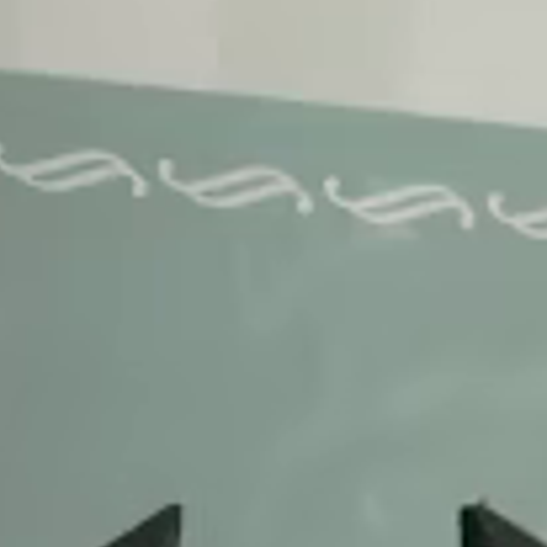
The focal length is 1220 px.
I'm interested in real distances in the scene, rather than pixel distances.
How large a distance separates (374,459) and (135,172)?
86mm

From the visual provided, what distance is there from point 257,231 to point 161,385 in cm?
4.2

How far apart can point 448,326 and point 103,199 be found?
0.081 meters

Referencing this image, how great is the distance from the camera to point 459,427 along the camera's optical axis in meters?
0.280

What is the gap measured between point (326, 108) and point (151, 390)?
75 mm

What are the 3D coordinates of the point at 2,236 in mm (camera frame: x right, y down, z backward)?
(-59, -8, -266)

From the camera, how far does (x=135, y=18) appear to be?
0.253 m

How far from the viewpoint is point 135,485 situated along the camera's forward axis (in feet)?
0.930

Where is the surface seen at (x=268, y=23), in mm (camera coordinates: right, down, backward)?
(-1, -51, -253)

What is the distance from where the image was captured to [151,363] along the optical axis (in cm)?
27.5

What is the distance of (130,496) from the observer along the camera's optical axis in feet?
0.933

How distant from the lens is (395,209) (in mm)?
265

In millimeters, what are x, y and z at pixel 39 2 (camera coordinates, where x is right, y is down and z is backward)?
(-47, -55, -251)

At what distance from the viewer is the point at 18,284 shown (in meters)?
0.269

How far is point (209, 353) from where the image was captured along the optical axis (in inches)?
10.79

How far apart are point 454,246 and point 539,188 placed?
22 millimetres

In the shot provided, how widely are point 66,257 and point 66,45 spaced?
0.150 ft

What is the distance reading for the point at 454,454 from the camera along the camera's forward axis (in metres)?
0.282
